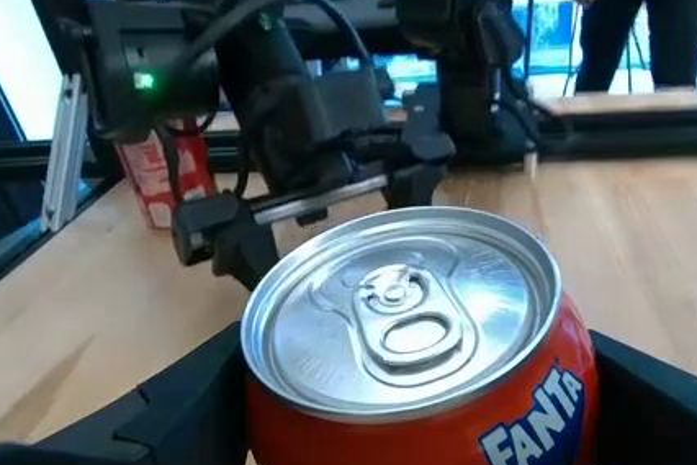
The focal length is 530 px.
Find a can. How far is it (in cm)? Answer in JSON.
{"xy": [422, 383], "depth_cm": 7.2}
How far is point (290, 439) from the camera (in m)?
0.08
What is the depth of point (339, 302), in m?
0.09
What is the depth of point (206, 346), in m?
0.09
